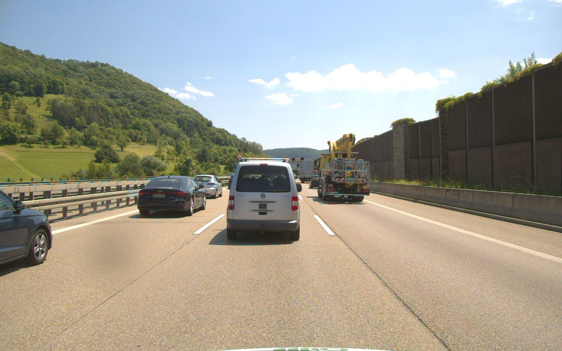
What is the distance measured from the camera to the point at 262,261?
325 inches

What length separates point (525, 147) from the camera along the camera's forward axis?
797 inches

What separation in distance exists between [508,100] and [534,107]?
212 centimetres

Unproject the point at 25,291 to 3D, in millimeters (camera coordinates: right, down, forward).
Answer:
(-3378, 1467, 6128)

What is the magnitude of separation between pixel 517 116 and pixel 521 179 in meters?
2.68

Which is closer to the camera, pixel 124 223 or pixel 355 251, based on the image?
pixel 355 251

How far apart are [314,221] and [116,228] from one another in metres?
6.16

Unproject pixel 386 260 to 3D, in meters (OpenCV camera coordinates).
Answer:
(1.82, 1.51, 8.54)

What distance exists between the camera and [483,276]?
7273 mm

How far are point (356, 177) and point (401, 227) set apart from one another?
1294 cm

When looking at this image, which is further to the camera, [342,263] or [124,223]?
[124,223]

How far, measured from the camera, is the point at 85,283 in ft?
21.4

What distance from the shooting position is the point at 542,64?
19066 mm

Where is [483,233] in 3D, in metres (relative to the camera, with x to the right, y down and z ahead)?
(5.33, 1.57, 12.72)

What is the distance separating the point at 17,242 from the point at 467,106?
24465mm

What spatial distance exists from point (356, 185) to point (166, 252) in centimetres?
1966

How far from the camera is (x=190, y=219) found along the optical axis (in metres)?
15.8

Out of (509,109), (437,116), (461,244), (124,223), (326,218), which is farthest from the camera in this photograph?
(437,116)

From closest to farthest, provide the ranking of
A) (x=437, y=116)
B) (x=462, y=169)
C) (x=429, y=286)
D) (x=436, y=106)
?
(x=429, y=286) → (x=462, y=169) → (x=436, y=106) → (x=437, y=116)

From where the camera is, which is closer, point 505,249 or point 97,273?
point 97,273

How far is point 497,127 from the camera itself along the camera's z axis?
23008 millimetres

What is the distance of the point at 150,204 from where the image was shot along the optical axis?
16.1 metres

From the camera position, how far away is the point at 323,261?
8.37 m
